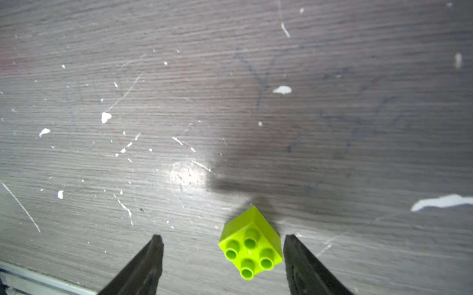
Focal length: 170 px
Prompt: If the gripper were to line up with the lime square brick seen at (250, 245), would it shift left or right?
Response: Right.

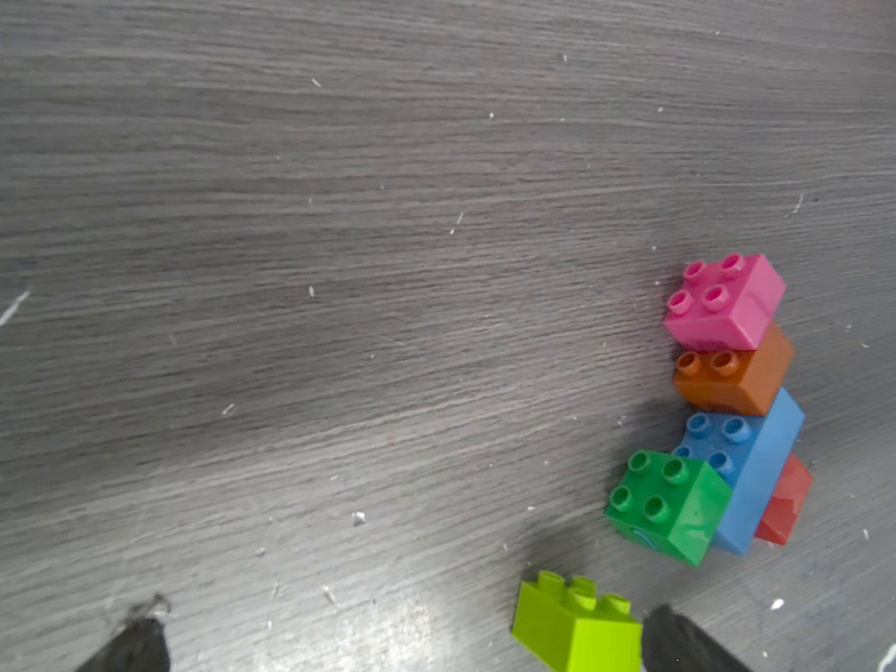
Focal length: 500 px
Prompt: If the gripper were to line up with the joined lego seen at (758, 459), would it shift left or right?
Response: Right.

